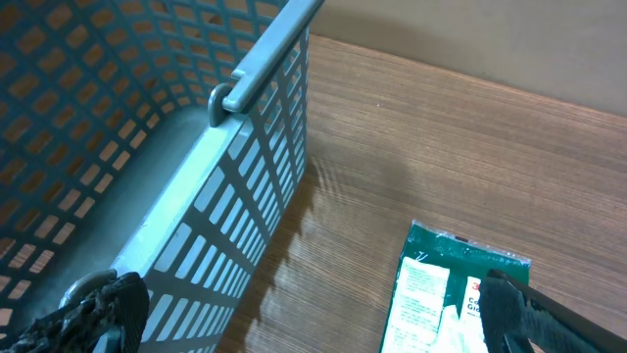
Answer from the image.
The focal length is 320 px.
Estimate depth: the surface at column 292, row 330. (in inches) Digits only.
14.1
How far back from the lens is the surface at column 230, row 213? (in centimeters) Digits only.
20.6
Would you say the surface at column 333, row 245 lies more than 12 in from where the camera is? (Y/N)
Y
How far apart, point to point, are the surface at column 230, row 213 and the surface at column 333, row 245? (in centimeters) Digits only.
21.8
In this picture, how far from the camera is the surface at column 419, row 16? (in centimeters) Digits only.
46.2
